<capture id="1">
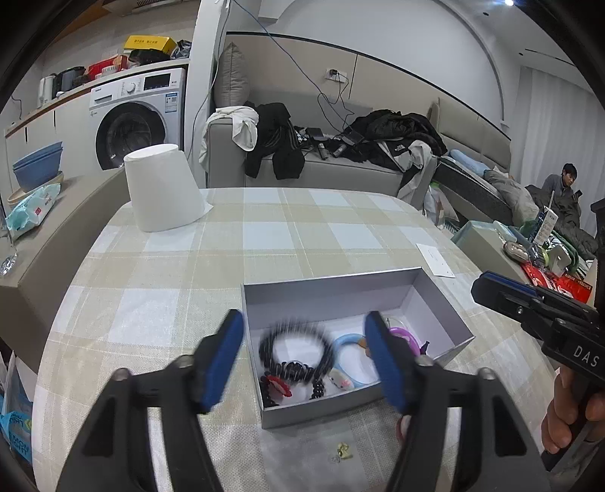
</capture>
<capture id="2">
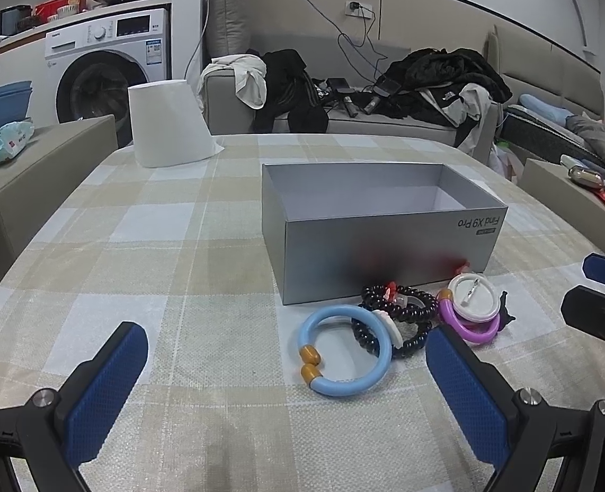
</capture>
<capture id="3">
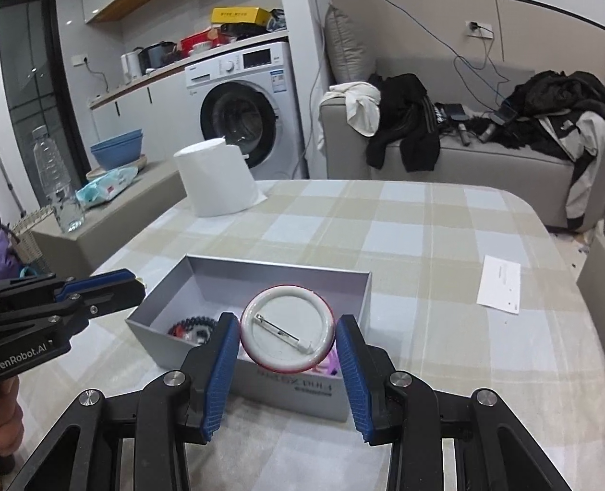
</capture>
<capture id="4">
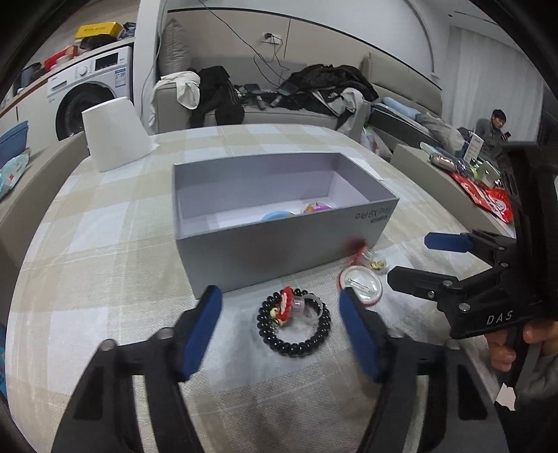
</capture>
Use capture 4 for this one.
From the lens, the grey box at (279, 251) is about 14.8 cm away.
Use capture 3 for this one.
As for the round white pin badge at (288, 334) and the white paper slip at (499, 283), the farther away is the white paper slip.
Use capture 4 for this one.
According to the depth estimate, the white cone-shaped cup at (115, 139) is 25.5 cm from the camera.
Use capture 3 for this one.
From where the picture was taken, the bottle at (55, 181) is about 40.5 cm away.
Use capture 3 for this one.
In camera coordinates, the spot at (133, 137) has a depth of 66.9 cm.
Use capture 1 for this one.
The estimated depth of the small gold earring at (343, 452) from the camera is 12.7 cm.
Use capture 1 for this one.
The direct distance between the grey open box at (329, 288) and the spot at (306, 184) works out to 100.6 cm.
